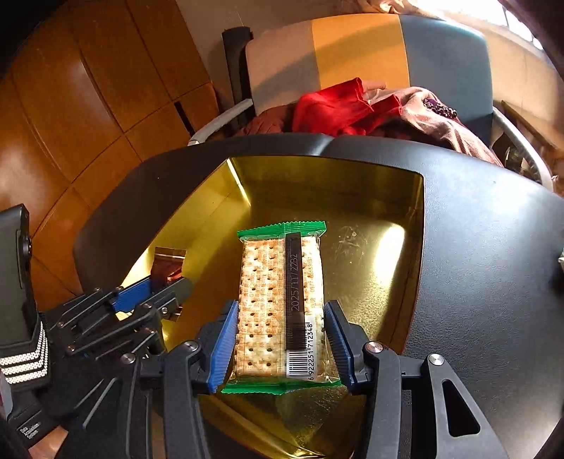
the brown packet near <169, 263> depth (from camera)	16 centimetres
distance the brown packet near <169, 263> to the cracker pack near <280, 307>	10 centimetres
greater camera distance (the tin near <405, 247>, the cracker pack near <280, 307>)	the tin
